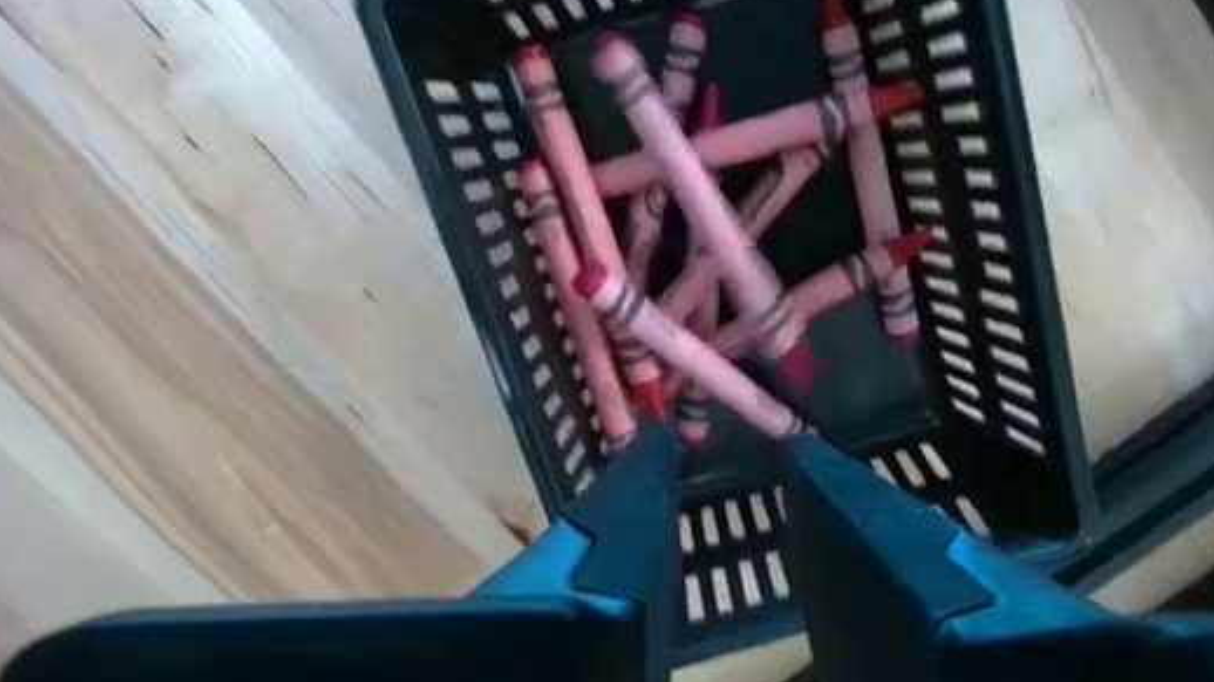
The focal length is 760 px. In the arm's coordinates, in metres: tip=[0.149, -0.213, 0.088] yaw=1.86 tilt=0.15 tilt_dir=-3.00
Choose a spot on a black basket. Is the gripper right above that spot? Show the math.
Black basket: pixel (1015, 261)
Spot straight below the gripper: (712, 341)
Error right in the image ≈ 0.060 m
Error up in the image ≈ 0.024 m
Image right, in the arm's axes = (cos(yaw), sin(yaw)) = (cos(1.86), sin(1.86)) = (-0.285, 0.958)
Image up, in the arm's axes = (-sin(yaw), cos(yaw)) = (-0.958, -0.285)
Move = error right × image right + error up × image up = 0.060 × (-0.285, 0.958) + 0.024 × (-0.958, -0.285) = (-0.040, 0.051) m
New position = tip + move = (0.149, -0.213) + (-0.040, 0.051) = (0.109, -0.162) m
Distance to move = √((-0.040)² + 0.051²) = 0.065 m
Lined up (within 0.02 m)? 0.065 ≥ 0.02, so no
